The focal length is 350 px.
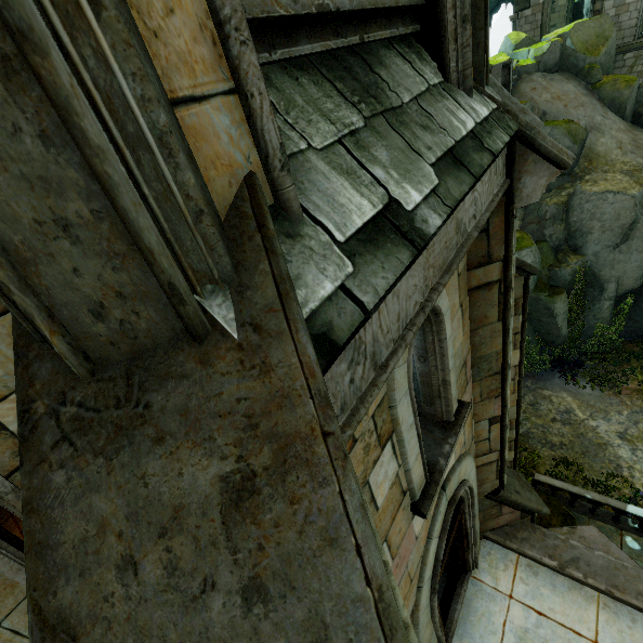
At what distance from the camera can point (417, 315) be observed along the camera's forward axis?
2.03m

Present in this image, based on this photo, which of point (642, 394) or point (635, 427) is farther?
point (642, 394)

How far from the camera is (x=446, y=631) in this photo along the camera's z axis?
6380 mm

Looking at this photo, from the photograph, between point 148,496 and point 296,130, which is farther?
point 296,130

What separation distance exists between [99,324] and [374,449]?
2132 millimetres

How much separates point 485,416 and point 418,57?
4.80 metres

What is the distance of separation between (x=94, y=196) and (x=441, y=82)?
110 inches

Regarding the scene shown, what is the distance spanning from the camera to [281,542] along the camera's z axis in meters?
0.89

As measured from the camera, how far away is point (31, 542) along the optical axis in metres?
0.94

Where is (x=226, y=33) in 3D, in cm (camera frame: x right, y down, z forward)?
(-29, -87, 104)

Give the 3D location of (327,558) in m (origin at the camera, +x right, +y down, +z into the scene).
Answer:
(0.01, 0.59, 0.87)

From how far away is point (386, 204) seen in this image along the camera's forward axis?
1690 mm

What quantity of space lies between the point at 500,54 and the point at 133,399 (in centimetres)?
3240

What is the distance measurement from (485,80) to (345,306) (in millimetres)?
3095

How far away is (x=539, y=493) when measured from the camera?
11.8m

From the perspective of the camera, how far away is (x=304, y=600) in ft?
2.80

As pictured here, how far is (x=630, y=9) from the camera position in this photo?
2075 centimetres

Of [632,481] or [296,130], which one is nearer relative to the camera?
[296,130]

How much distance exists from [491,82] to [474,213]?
379cm

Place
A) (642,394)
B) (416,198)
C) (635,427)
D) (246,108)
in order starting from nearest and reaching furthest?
(246,108) → (416,198) → (635,427) → (642,394)

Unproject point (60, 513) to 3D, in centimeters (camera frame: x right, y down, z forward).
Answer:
(-72, 53, 95)

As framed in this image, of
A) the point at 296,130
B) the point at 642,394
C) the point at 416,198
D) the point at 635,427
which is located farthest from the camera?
the point at 642,394

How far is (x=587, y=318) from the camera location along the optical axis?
56.7 feet
